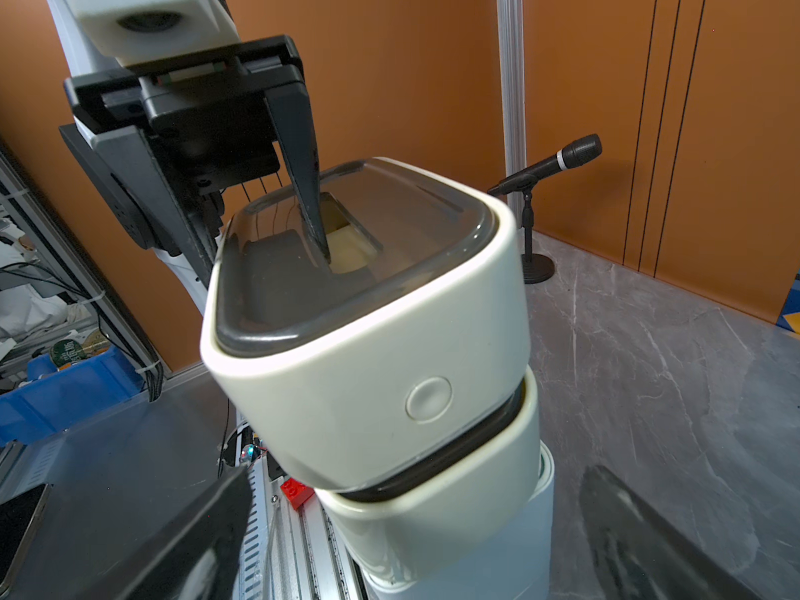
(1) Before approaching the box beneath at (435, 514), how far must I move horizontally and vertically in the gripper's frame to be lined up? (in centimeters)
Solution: Go 0.7 cm to the right and 5.5 cm down.
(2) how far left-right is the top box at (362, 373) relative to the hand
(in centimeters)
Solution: Something like 1.6 cm to the left.
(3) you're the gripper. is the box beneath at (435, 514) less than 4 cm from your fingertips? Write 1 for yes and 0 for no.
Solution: 0
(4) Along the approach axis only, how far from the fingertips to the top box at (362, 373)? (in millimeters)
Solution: About 14 mm, forward only.
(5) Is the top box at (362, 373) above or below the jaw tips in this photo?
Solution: In the photo, the top box at (362, 373) is above the jaw tips.
